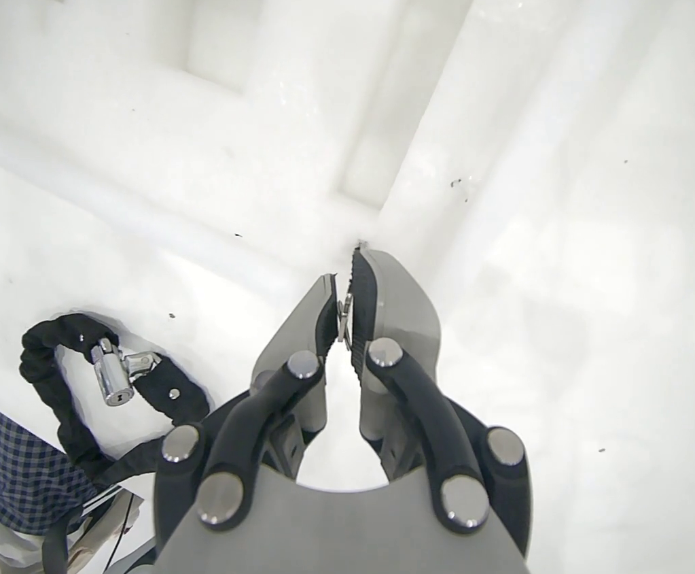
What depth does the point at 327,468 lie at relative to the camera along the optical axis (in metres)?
0.279

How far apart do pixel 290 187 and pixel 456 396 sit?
16.7cm

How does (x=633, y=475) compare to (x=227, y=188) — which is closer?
(x=227, y=188)

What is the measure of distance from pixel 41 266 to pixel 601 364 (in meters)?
0.411

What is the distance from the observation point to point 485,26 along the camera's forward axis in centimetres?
10.6

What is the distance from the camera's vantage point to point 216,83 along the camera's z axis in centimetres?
13.9

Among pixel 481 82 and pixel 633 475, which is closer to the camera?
pixel 481 82

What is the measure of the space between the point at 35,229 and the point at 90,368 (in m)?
0.133

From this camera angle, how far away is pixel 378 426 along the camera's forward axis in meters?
0.089

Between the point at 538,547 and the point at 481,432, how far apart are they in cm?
28.5

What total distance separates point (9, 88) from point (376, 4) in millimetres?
204

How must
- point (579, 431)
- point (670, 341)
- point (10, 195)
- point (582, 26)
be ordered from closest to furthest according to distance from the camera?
point (582, 26) → point (670, 341) → point (579, 431) → point (10, 195)

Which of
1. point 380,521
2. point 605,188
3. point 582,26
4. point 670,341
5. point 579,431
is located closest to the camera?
point 380,521

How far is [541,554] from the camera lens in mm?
259

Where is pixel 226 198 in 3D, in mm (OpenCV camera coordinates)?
(-60, -44, 159)

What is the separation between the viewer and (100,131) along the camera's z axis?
160 millimetres

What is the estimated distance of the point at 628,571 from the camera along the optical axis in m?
0.243

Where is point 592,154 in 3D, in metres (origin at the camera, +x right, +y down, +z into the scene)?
(0.111, -0.060, 0.136)

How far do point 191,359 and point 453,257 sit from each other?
0.220 metres

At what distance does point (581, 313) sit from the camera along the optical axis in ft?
0.559

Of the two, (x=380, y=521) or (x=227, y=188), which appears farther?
(x=227, y=188)

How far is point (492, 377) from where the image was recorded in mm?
202

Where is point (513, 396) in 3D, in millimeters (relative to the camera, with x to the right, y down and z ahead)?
(105, 69, 204)
